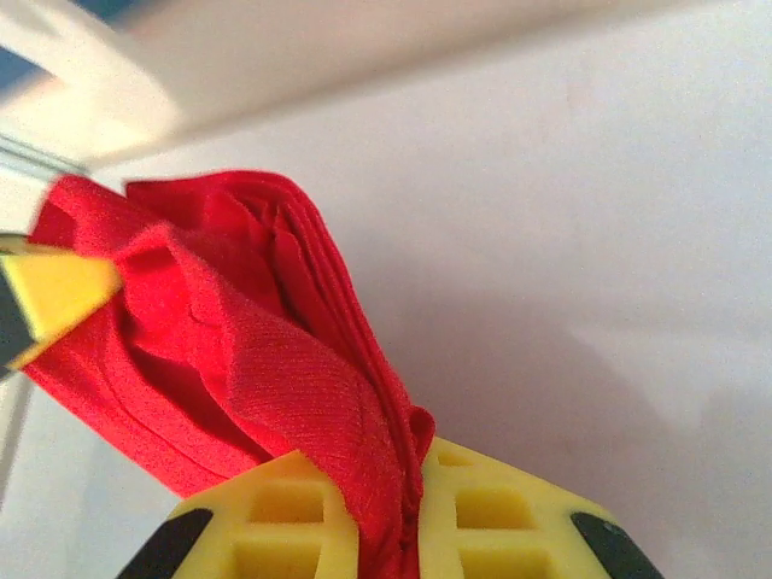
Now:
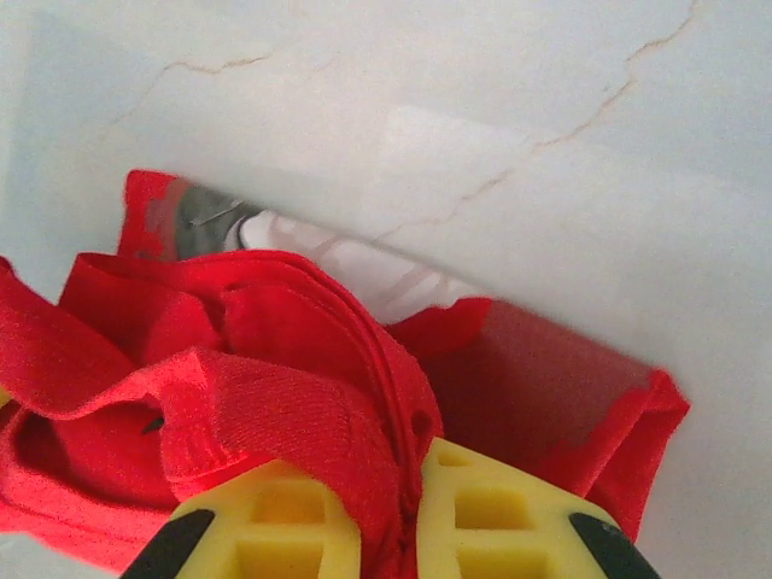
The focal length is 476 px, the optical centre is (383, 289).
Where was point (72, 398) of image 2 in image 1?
out of view
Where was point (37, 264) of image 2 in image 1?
out of view
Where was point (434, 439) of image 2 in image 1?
on the gripper
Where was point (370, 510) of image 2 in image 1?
on the gripper
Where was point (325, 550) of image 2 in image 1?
on the gripper
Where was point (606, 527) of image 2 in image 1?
on the gripper
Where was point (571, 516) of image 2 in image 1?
on the gripper
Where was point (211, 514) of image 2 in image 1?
on the gripper
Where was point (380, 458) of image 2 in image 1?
on the gripper
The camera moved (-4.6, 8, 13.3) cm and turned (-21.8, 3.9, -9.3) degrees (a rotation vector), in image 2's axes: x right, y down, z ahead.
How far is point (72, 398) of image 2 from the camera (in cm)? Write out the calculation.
In image 1: out of view, so can't triangulate
Estimated depth: about 14.7 cm
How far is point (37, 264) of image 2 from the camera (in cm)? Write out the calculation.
In image 1: out of view, so can't triangulate
Estimated depth: about 31.0 cm
